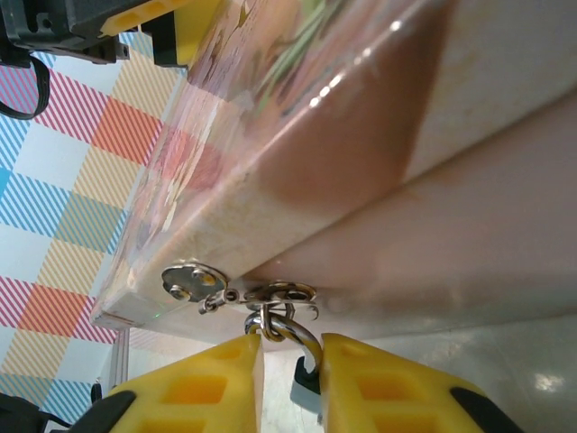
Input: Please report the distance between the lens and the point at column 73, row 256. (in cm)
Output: 62.8 cm
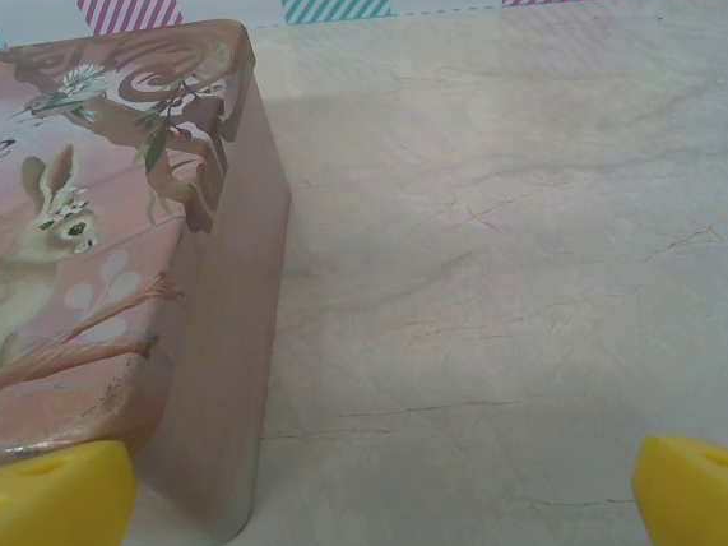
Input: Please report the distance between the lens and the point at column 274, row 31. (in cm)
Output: 38.9 cm
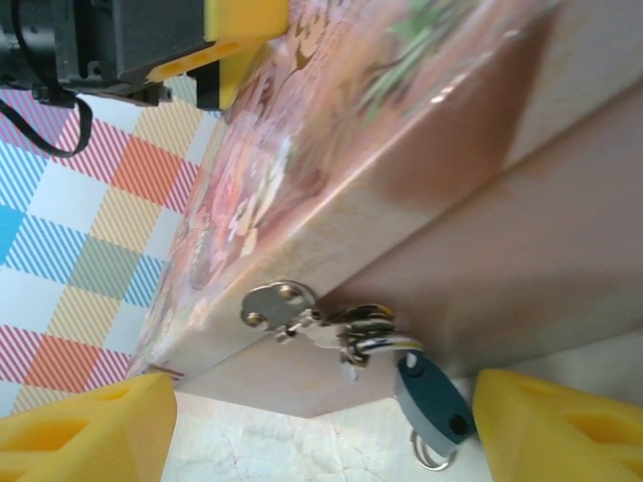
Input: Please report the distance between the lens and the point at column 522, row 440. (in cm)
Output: 7.2 cm
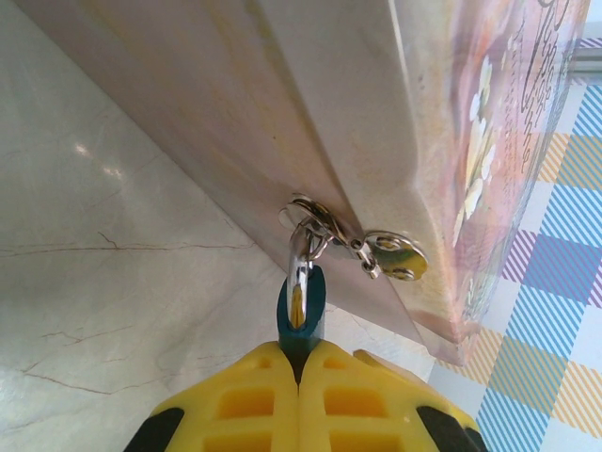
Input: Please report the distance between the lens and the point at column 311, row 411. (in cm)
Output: 6.1 cm
